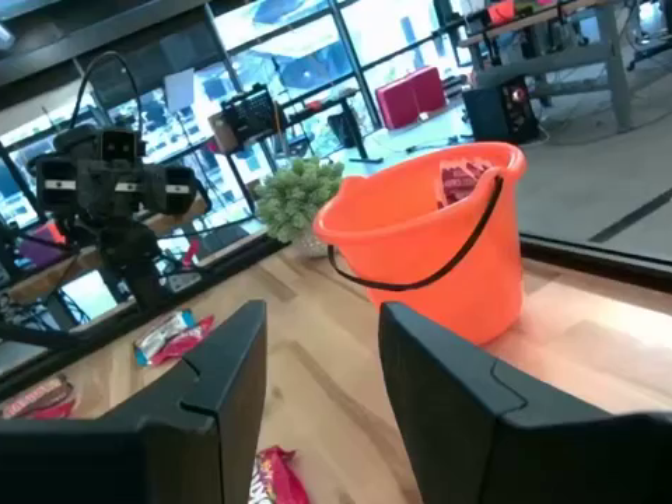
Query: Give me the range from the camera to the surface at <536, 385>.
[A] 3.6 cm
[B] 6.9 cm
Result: B
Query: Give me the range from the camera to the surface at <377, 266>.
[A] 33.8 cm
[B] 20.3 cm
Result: A
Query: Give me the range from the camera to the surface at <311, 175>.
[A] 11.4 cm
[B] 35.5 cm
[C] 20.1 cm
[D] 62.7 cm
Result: D
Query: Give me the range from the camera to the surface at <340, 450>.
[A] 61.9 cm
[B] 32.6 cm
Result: B
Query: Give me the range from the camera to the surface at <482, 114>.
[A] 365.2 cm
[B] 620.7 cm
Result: A
